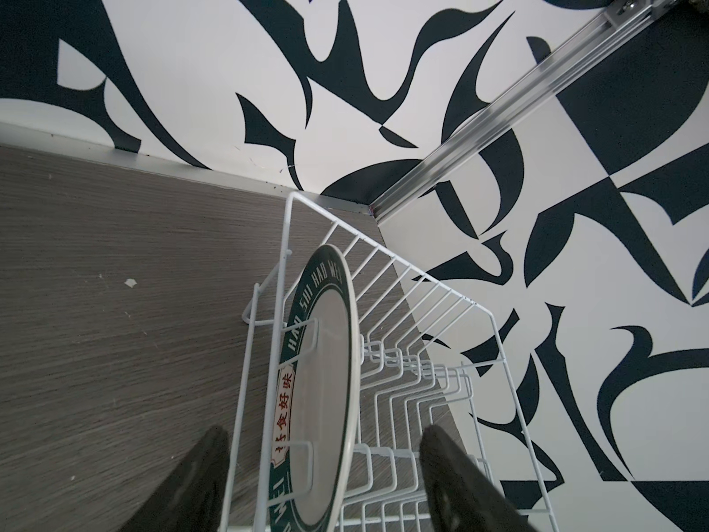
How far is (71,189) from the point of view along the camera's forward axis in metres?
0.22

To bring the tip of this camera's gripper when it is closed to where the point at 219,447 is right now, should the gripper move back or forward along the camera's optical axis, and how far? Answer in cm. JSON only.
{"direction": "back", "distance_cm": 2.2}

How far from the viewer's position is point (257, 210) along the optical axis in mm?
353

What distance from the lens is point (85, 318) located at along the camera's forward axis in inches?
7.59

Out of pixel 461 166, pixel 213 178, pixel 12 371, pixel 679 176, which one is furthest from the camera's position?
pixel 461 166

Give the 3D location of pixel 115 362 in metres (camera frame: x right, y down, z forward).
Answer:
(-0.169, 0.064, 0.195)

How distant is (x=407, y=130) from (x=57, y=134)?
15.78 inches

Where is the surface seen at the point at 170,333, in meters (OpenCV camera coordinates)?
(-0.150, 0.051, 0.228)

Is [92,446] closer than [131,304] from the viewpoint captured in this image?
Yes

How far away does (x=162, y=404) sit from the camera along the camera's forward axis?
20.5cm

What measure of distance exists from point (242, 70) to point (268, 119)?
0.194ft

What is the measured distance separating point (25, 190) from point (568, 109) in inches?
23.46

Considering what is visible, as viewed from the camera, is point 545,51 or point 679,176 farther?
point 545,51

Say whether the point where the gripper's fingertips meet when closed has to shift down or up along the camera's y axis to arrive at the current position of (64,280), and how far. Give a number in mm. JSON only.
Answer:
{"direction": "up", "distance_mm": 42}

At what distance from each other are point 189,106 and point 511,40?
0.37m

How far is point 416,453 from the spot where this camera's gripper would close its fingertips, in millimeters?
310

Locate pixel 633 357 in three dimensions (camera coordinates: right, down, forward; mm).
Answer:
(336, 105, 393)

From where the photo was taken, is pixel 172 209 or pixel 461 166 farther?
pixel 461 166

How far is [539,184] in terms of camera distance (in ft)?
1.49

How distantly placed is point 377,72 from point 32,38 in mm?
295

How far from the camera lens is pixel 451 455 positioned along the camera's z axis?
0.08m

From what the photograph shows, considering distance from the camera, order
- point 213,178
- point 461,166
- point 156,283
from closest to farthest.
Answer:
point 156,283 < point 213,178 < point 461,166

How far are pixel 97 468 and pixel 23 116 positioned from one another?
0.868 feet

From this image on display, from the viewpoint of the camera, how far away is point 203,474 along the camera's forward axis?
6.2 centimetres

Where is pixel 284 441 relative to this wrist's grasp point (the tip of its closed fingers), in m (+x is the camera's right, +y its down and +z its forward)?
(-0.043, 0.069, 0.121)

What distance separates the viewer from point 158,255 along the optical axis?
0.25 m

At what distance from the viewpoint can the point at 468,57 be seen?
37.5 cm
